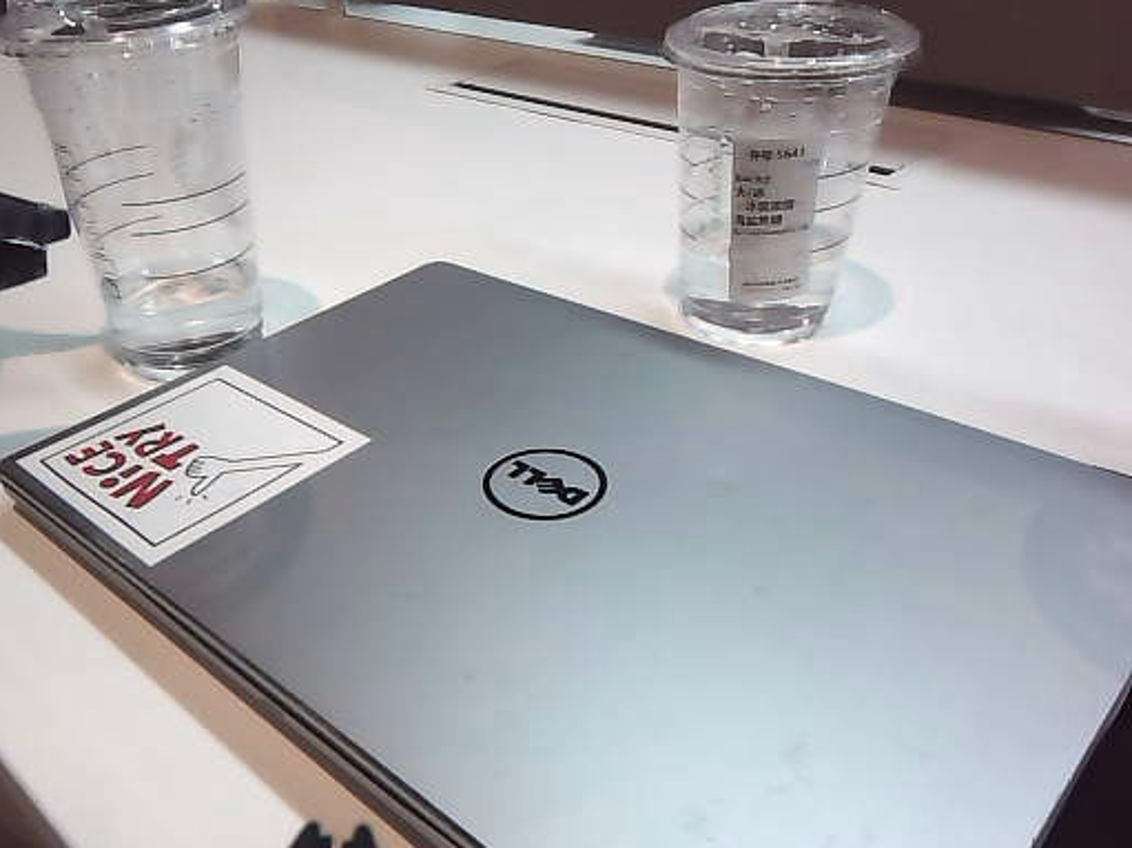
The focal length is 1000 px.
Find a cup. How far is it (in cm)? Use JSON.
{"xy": [785, 80], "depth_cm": 36.4}
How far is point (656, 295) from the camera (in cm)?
47.9
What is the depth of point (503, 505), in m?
0.31
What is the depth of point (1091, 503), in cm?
29.7
